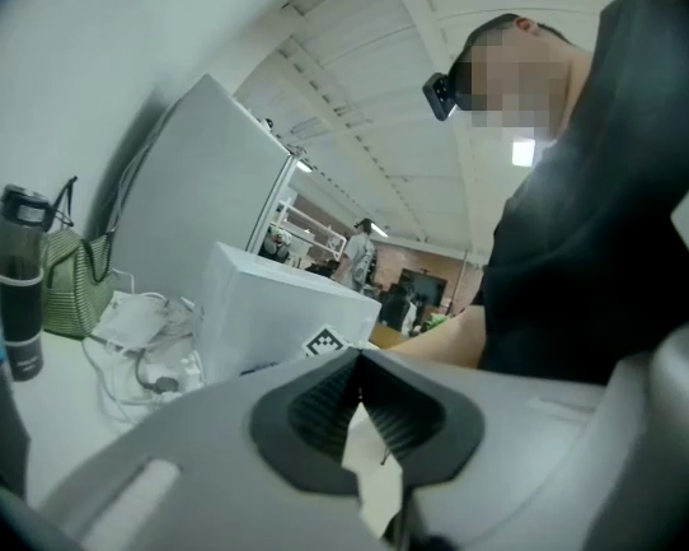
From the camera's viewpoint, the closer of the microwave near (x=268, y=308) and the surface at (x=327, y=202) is the microwave near (x=268, y=308).
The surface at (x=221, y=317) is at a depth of 0.31 m.
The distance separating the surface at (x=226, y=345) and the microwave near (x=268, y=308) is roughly 0.11 m.
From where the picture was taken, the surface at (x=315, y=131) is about 2.43 m away.
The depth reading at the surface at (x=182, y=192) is 0.49 m.
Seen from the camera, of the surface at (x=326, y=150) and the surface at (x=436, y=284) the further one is the surface at (x=436, y=284).
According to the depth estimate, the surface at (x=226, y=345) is 0.33 m from the camera.
